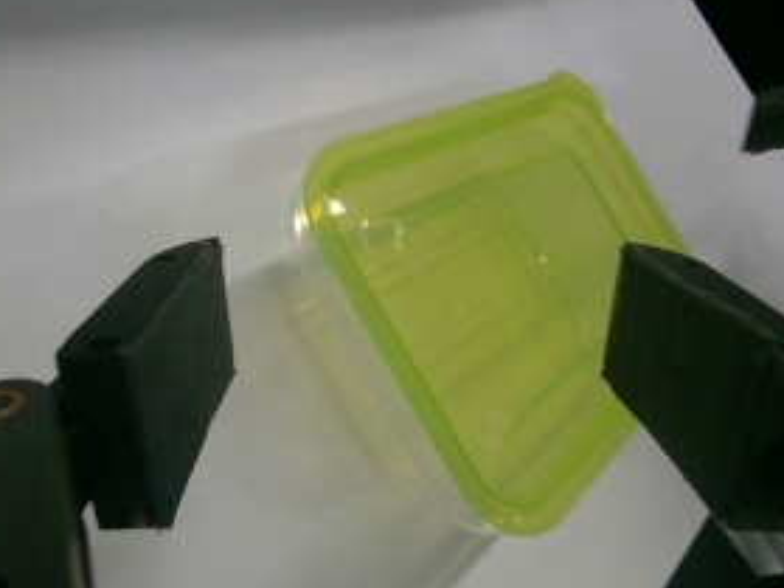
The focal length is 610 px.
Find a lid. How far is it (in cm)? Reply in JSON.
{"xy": [487, 291], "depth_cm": 24.0}
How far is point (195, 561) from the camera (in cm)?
14.8
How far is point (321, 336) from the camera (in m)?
0.191
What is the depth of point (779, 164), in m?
0.470
